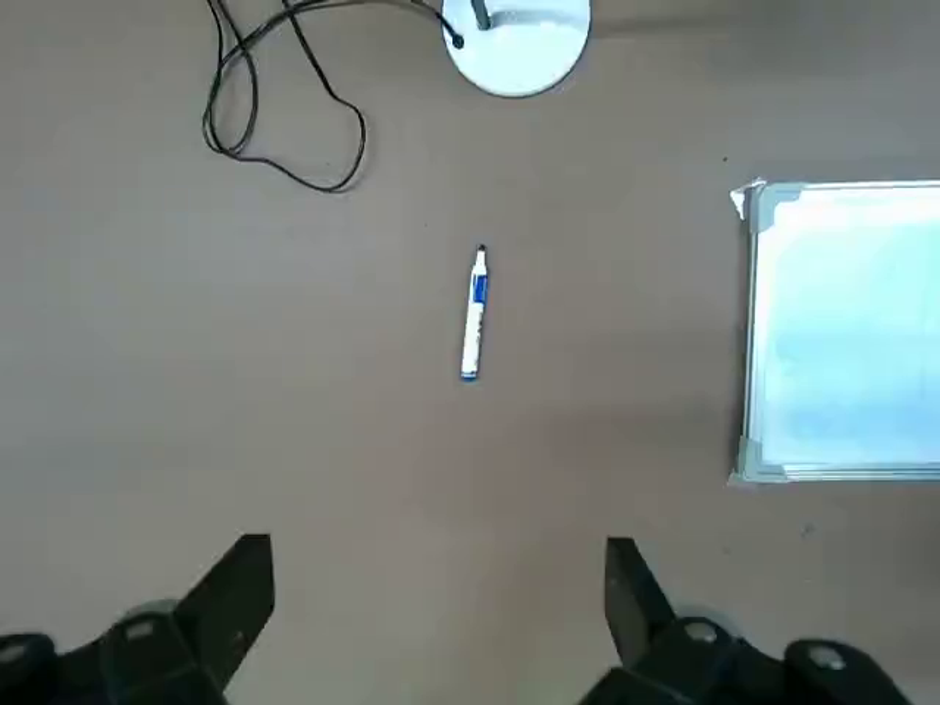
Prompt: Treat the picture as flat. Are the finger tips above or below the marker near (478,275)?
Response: In the picture, the finger tips are below the marker near (478,275).

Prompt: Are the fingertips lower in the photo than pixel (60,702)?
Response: No.

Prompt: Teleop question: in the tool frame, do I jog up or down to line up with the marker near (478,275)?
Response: In the end effector's frame, the vertical direction toward the marker near (478,275) is up.

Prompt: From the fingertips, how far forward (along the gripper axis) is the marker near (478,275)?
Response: The approach-axis offset between the TCP and the marker near (478,275) is 429 mm.

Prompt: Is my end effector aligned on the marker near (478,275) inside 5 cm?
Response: no

